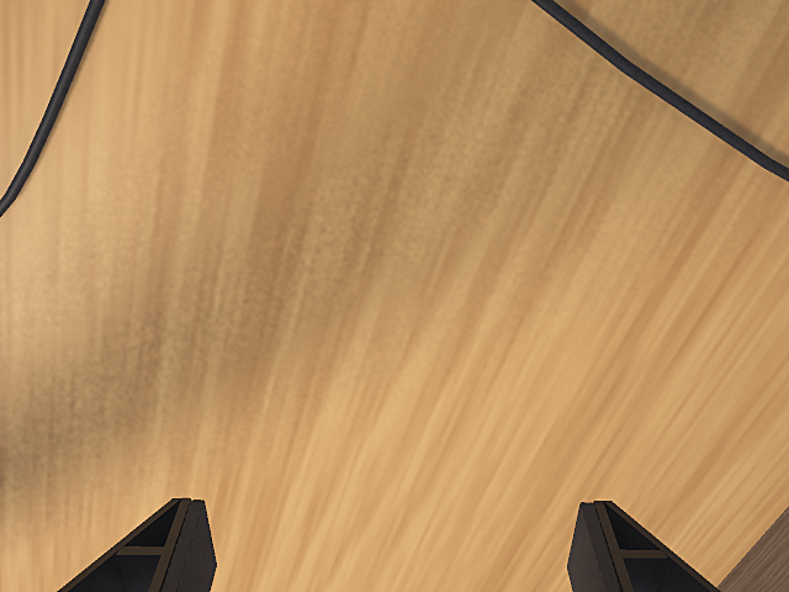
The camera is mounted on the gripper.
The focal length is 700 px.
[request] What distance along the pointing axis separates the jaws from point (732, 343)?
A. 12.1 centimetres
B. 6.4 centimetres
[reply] A.
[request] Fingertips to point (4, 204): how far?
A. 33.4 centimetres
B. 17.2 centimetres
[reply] B.
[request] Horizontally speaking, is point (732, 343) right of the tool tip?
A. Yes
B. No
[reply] A.
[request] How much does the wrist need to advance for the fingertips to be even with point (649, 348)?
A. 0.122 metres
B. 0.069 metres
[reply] A.
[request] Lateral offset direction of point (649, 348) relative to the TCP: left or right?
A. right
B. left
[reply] A.
